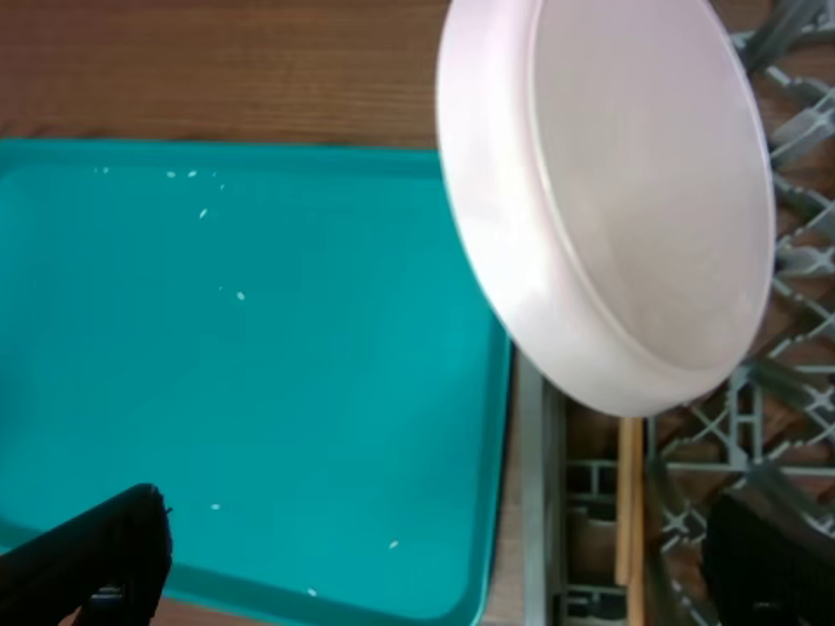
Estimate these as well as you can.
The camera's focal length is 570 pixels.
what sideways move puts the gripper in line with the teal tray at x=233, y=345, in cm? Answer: left 14
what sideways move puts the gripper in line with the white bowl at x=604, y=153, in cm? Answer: right 5
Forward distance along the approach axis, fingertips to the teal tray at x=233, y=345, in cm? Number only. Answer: 26
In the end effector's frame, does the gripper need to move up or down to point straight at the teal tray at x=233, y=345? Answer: down
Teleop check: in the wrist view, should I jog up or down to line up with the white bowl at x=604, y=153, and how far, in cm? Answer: up 4
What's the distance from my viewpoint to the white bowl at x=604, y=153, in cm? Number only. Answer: 17
